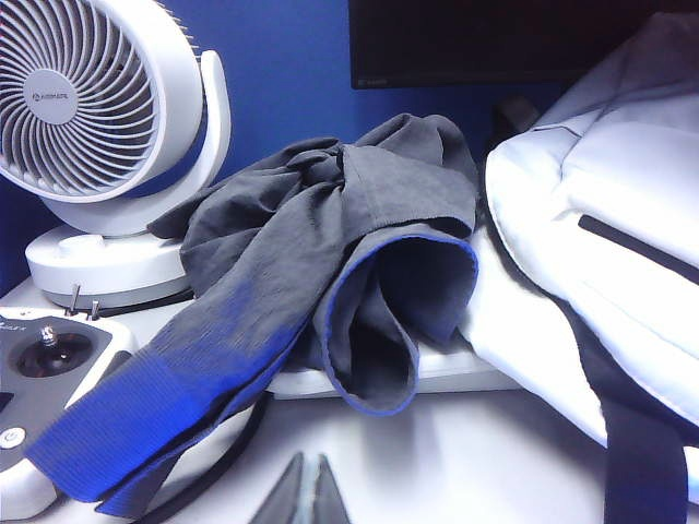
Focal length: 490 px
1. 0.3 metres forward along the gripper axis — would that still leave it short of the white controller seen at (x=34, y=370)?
no
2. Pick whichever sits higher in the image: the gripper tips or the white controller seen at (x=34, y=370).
the white controller seen at (x=34, y=370)
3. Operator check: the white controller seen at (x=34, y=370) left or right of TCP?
left
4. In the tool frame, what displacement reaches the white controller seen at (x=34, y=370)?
left by 0.202 metres, down by 0.138 metres and forward by 0.181 metres
